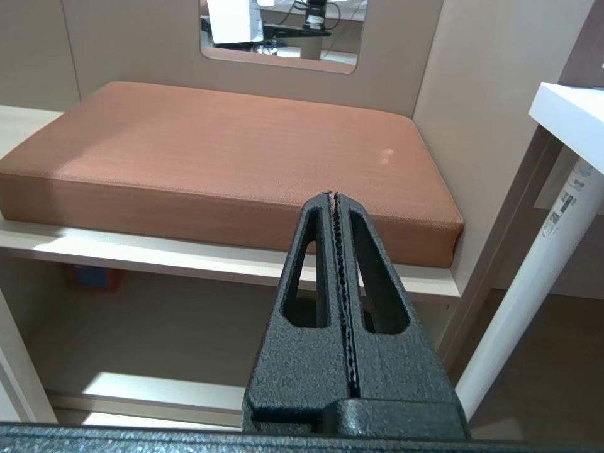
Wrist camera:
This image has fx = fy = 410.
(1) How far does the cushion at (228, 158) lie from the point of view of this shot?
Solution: 62.1 centimeters
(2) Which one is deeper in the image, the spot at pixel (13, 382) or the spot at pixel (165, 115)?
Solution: the spot at pixel (165, 115)
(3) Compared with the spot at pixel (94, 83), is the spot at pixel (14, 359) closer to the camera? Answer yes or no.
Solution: yes
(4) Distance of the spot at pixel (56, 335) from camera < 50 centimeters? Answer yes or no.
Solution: no
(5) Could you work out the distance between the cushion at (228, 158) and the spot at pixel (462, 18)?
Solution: 45.1 centimeters
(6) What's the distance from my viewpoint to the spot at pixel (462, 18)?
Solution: 66.5 centimeters
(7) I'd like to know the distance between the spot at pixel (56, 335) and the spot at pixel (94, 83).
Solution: 55.2 centimeters
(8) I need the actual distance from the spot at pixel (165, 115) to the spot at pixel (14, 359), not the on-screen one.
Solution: 46.0 centimeters
